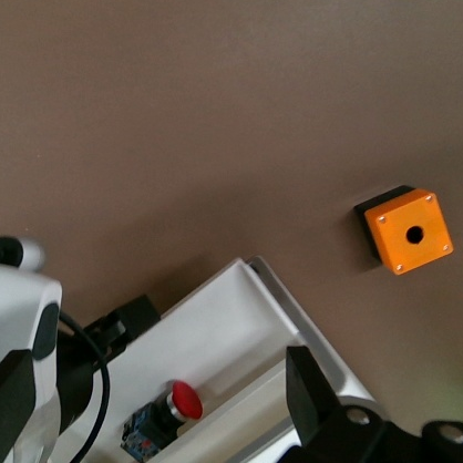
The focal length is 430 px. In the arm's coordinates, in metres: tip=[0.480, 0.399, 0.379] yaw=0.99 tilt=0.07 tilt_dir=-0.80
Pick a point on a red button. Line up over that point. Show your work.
Red button: at (187, 401)
Going straight down, the gripper lands at: (181, 189)
Error right in the image ≈ 0.007 m
Error up in the image ≈ -0.184 m
Image right, in the arm's axes = (cos(yaw), sin(yaw)) = (cos(0.99), sin(0.99)) = (0.549, 0.836)
Image up, in the arm's axes = (-sin(yaw), cos(yaw)) = (-0.836, 0.549)
Move = error right × image right + error up × image up = 0.007 × (0.549, 0.836) + (-0.184) × (-0.836, 0.549) = (0.158, -0.095) m
New position = tip + move = (0.480, 0.399) + (0.158, -0.095) = (0.638, 0.304) m
Distance to move = √(0.158² + (-0.095)²) = 0.184 m
Lined up already (within 0.02 m)? 0.184 ≥ 0.02, so no
